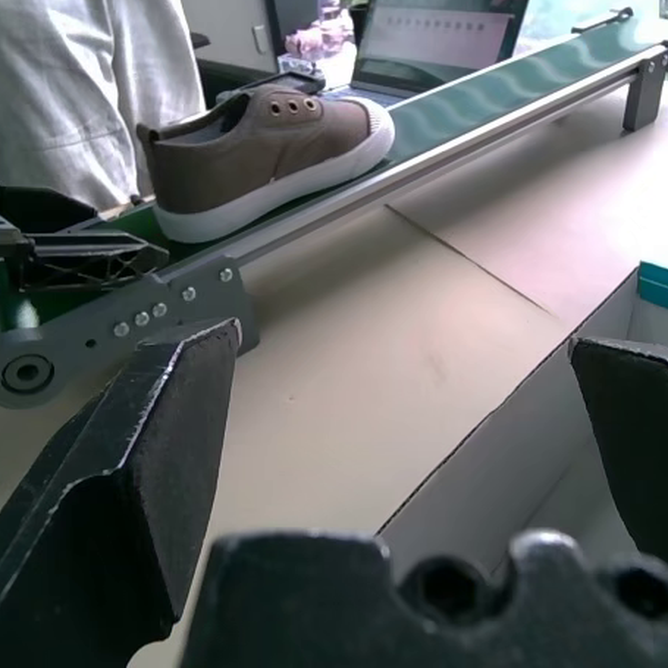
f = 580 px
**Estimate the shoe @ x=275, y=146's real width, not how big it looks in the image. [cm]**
Probably around 6.1 centimeters.

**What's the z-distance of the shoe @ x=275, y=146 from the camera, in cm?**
Its depth is about 30.1 centimeters.

